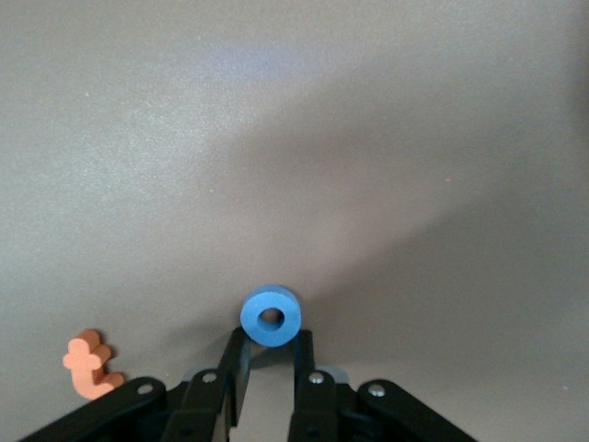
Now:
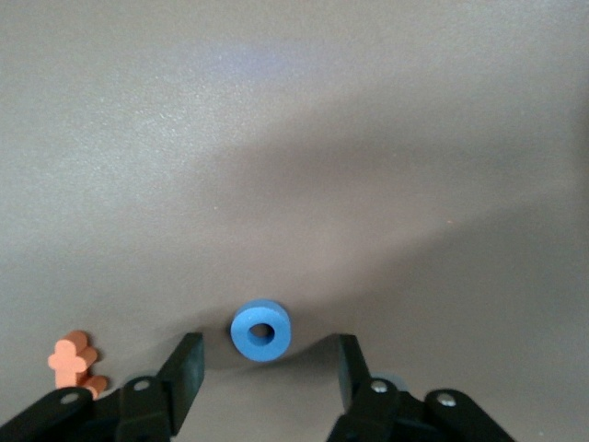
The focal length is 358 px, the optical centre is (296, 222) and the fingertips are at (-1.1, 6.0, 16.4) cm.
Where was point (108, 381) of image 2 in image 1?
[124, 377]
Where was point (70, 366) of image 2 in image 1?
[85, 364]
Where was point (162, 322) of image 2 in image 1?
[171, 313]
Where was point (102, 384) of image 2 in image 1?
[119, 380]
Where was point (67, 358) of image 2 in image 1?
[81, 357]
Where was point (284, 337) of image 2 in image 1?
[294, 321]
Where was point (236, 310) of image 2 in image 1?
[245, 297]
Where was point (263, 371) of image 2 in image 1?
[276, 356]
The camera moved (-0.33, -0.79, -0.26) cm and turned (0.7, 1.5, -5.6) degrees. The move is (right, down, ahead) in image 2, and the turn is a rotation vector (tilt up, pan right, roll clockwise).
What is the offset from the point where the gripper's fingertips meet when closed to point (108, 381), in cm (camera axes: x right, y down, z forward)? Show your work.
Same point in image 1: (124, 377)
Lens distortion: small
With the camera's turn undone = (124, 377) rotated by (-0.7, -1.5, 5.6) degrees = (97, 366)
Parallax in y = 366 − 381 = -15 px
Pixels from centre = 366 − 222 = 144 px
Depth = (focal length × move down − pixels from centre × move ahead) ÷ parallax = (358 × (-0.79) − 144 × (-0.26)) ÷ (-15) = (-282.82 − (-37.44)) ÷ (-15) = -245.38 ÷ (-15) = 16.4 cm
Right of the camera ≈ -8.8 cm
Down from the camera ≈ 7.4 cm
Offset = (right, down, depth) − fingertips = (-8.8, 7.4, 16.4) − (-1.1, 6.0, 16.4) = (-7.7, 1.4, 0.0) cm
Between the fingers? no
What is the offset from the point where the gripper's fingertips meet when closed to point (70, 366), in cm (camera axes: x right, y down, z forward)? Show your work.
Same point in image 1: (85, 364)
Lens distortion: small
With the camera's turn undone = (85, 364) rotated by (-0.7, -1.5, 5.6) degrees = (58, 349)
Parallax in y = 349 − 366 = -17 px
Pixels from centre = 349 − 222 = 127 px
Depth = (focal length × move down − pixels from centre × move ahead) ÷ parallax = (358 × (-0.79) − 127 × (-0.26)) ÷ (-17) = (-282.82 − (-33.02)) ÷ (-17) = -249.8 ÷ (-17) = 14.7 cm
Right of the camera = (x − centre x) × depth ÷ focal length = (70 − 296) × 14.7 ÷ 358 = -9.3 cm
Down from the camera = (y − centre y) × depth ÷ focal length = (366 − 222) × 14.7 ÷ 358 = 5.9 cm
Offset = (right, down, depth) − fingertips = (-9.3, 5.9, 14.7) − (-1.1, 6.0, 16.4) = (-8.2, -0.1, -1.7) cm
Between the fingers? no
